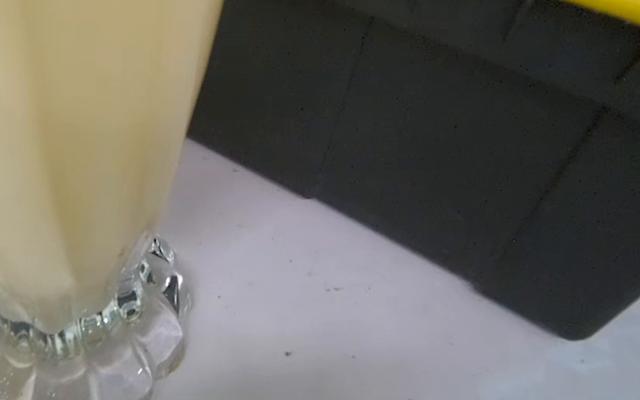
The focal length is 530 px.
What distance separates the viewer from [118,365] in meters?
0.167

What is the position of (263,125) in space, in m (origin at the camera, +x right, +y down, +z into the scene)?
(-0.027, -0.031, 0.236)

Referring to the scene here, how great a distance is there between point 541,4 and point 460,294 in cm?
13.0

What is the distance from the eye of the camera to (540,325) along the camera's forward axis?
0.793 feet

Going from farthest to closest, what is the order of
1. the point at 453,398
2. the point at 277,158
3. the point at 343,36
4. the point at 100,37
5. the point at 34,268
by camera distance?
the point at 277,158, the point at 453,398, the point at 343,36, the point at 34,268, the point at 100,37

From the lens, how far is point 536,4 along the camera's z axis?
0.145 metres

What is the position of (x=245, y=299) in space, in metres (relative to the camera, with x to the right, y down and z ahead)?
(-0.032, 0.037, 0.215)

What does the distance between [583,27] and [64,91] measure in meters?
0.125

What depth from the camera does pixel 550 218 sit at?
0.205m

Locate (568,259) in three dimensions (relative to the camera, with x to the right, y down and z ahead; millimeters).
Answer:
(82, 19, 212)

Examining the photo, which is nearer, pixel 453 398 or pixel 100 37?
pixel 100 37

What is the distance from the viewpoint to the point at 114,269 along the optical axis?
138 millimetres

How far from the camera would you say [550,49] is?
153 mm

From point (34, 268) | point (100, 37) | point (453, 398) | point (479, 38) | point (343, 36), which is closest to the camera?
point (100, 37)

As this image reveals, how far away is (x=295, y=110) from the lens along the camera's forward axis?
22.3cm

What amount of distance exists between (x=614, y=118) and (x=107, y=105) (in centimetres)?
14.3

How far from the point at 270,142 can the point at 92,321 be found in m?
0.115

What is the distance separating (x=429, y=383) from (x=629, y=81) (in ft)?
0.379

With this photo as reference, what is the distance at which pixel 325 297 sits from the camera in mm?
226

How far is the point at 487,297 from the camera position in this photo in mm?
248

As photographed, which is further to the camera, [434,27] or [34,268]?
[434,27]

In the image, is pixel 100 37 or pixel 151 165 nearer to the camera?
pixel 100 37
